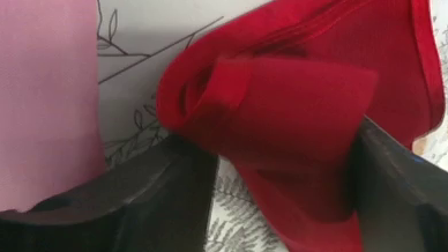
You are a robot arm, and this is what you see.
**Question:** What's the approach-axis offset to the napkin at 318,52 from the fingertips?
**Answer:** 2.7 centimetres

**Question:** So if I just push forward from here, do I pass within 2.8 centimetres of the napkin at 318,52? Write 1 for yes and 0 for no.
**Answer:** 1

